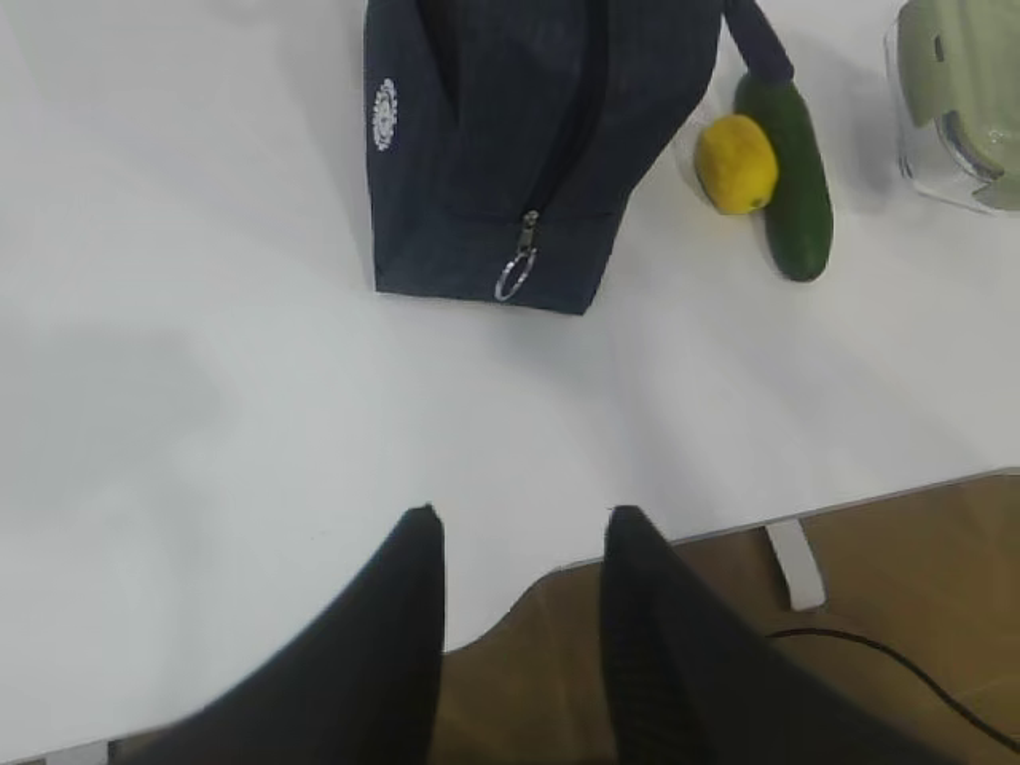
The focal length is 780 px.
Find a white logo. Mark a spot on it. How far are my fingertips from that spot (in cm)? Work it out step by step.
Where the fingertips would meet: pixel (528, 587), depth ≈ 12.0 cm
White logo: pixel (384, 112), depth ≈ 43.2 cm
Ahead = object depth - fingertip depth = 43.2 - 12.0 = 31.2 cm
Right of the fingertips ≈ -7.1 cm
Down from the fingertips ≈ -16.9 cm
Total distance = √(ahead² + right² + down²) = √(31.2² + (-7.1)² + (-16.9)²) = 36.2 cm
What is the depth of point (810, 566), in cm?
44.1
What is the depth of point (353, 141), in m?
0.472
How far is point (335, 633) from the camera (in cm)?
8.2
